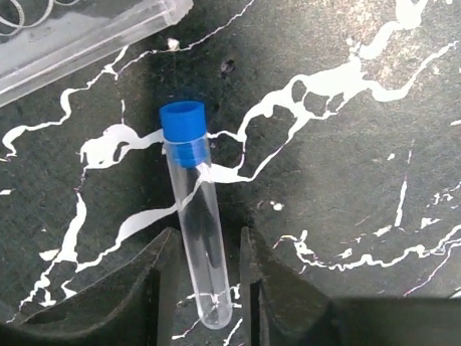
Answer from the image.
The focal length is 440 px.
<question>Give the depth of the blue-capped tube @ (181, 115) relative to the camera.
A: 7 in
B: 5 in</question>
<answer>B</answer>
